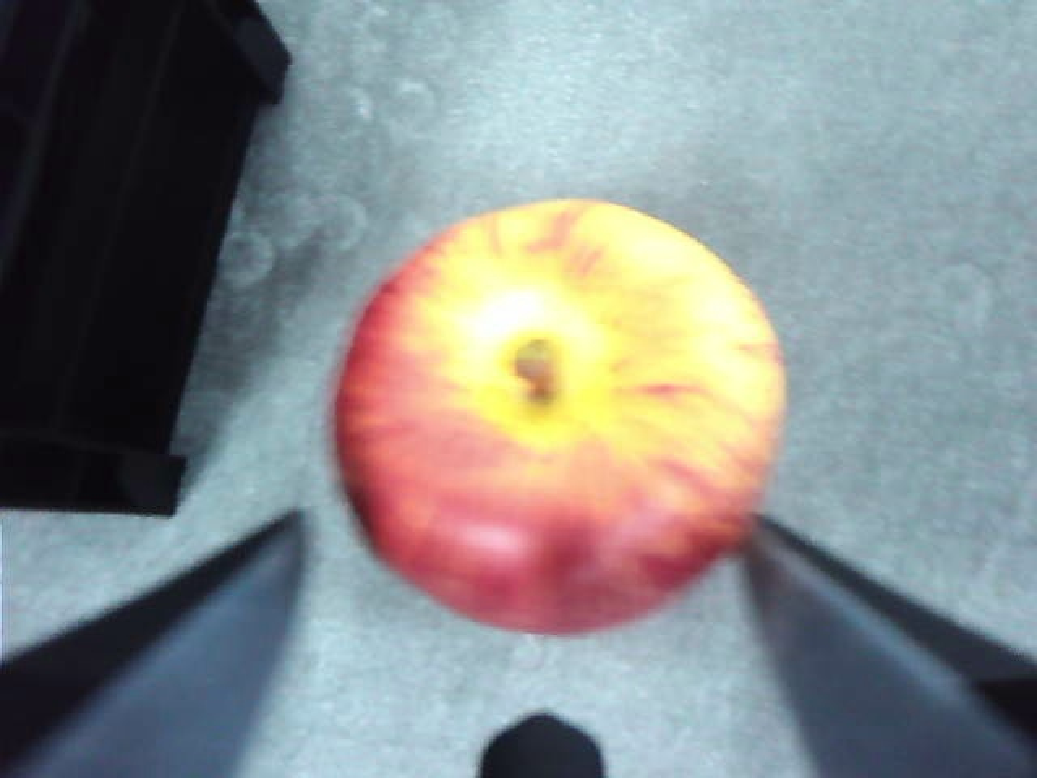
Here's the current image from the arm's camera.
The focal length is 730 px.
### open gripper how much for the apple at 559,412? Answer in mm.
The apple at 559,412 has a width of 66 mm.

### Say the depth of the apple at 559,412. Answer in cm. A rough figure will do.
In this image, the depth of the apple at 559,412 is roughly 10 cm.

